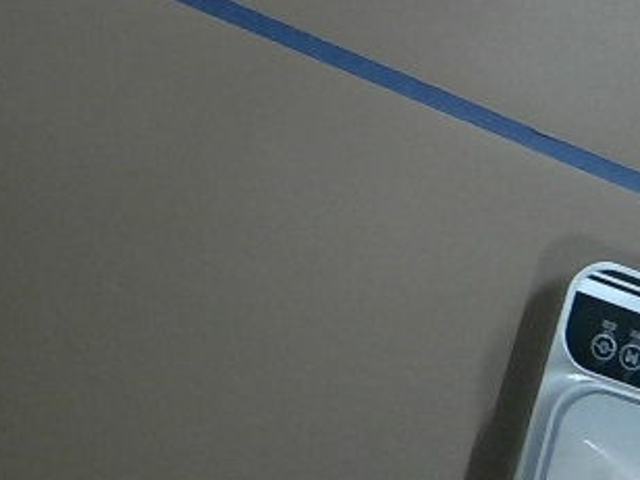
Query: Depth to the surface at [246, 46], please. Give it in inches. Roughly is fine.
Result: 18
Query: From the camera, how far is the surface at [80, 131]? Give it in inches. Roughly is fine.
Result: 17
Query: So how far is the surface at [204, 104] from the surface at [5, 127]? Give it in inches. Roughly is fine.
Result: 4
